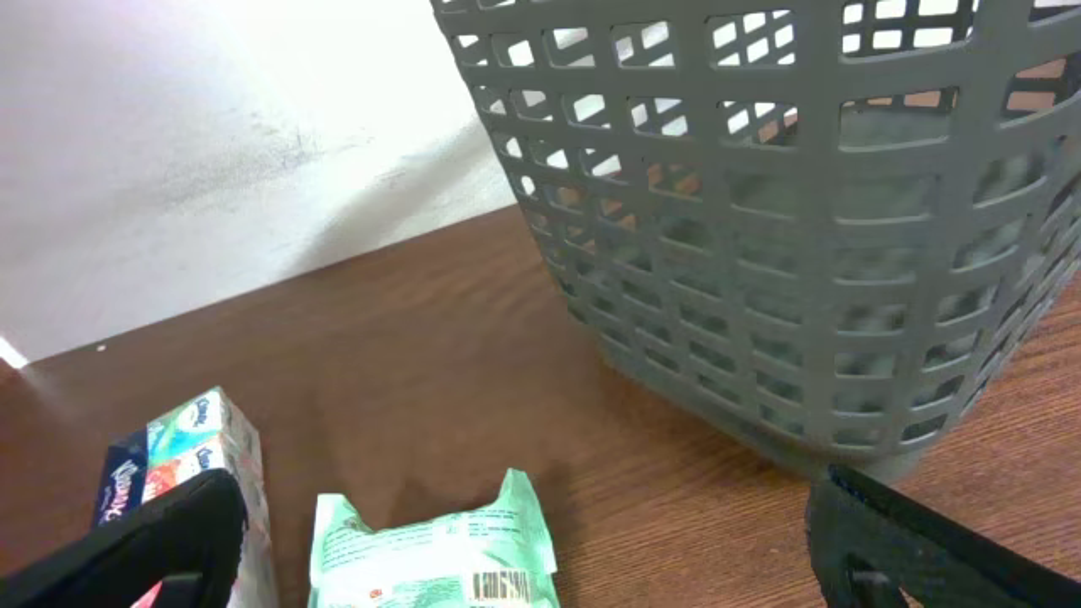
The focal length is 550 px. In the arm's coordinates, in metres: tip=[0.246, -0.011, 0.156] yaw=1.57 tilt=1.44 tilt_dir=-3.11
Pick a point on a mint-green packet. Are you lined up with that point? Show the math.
Mint-green packet: pixel (429, 549)
Going straight down, the gripper lands: below the image
Gap right in the image ≈ -0.079 m
Gap up in the image ≈ 0.075 m
Image right, in the arm's axes = (cos(yaw), sin(yaw)) = (cos(1.57), sin(1.57)) = (0.001, 1.000)
Image up, in the arm's axes = (-sin(yaw), cos(yaw)) = (-1.000, 0.001)
Move = gap right × image right + gap up × image up = -0.079 × (0.001, 1.000) + 0.075 × (-1.000, 0.001) = (-0.075, -0.079) m
New position = tip + move = (0.246, -0.011) + (-0.075, -0.079) = (0.171, -0.090) m
Length of the move = √((-0.075)² + (-0.079)²) = 0.109 m
Lined up (within 0.02 m)? 0.109 ≥ 0.02, so no
